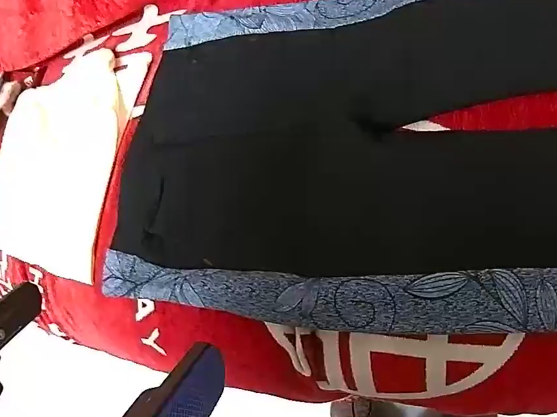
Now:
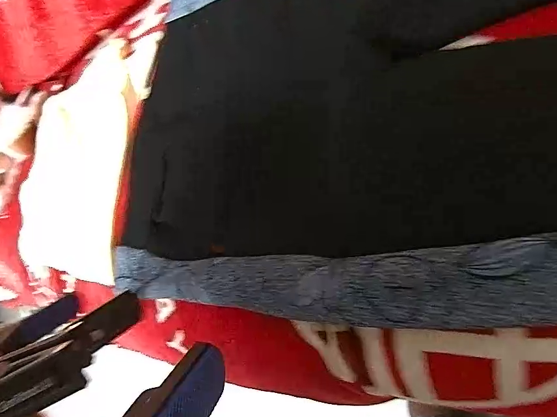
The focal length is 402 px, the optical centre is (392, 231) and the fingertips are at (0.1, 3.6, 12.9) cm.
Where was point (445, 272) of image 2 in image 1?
[394, 292]
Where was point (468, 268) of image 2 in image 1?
[411, 291]
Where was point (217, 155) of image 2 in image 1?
[212, 183]
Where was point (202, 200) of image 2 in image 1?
[197, 219]
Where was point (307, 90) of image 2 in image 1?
[295, 140]
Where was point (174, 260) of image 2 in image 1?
[167, 268]
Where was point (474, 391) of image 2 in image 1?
[407, 385]
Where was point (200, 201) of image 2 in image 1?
[195, 220]
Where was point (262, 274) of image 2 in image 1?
[251, 285]
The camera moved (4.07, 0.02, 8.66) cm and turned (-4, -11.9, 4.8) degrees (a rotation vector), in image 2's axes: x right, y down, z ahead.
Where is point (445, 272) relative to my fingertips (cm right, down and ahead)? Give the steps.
In image 1: (394, 292)
Lens distortion: small
Corrected for the turn = (394, 292) rotated by (4, 11.9, -4.8) degrees = (482, 261)
Parallax in x = 482 - 445 = 37 px
Pixels from centre = 482 - 392 = 90 px
Depth = (focal length * move right - pixels from centre * move ahead) / parallax = (402 * 4.07 - 90 * 8.66) / 37 = (1636.14 - 779.4) / 37 = 856.74 / 37 = 23.2 cm
Right of the camera = (x - centre x) * depth / focal length = (445 - 392) * 23.2 / 402 = 3.1 cm
Down from the camera = (y - centre y) * depth / focal length = (272 - 231) * 23.2 / 402 = 2.4 cm
From the fingertips = (right, down, depth) - fingertips = (3.1, 2.4, 23.2) - (0.1, 3.6, 12.9) = (3.0, -1.2, 10.3) cm
Would closing now pinch that exact spot? no
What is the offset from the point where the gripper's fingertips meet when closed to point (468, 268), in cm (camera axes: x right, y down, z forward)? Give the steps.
In image 1: (411, 291)
Lens distortion: small
Corrected for the turn = (411, 291) rotated by (4, 11.9, -4.8) degrees = (500, 259)
Parallax in x = 500 - 468 = 32 px
Pixels from centre = 500 - 392 = 108 px
Depth = (focal length * move right - pixels from centre * move ahead) / parallax = (402 * 4.07 - 108 * 8.66) / 32 = (1636.14 - 935.28) / 32 = 700.86 / 32 = 21.9 cm
Right of the camera = (x - centre x) * depth / focal length = (468 - 392) * 21.9 / 402 = 4.1 cm
Down from the camera = (y - centre y) * depth / focal length = (268 - 231) * 21.9 / 402 = 2.0 cm
From the fingertips = (right, down, depth) - fingertips = (4.1, 2.0, 21.9) - (0.1, 3.6, 12.9) = (4.0, -1.6, 9.0) cm
Would closing now pinch that exact spot? no
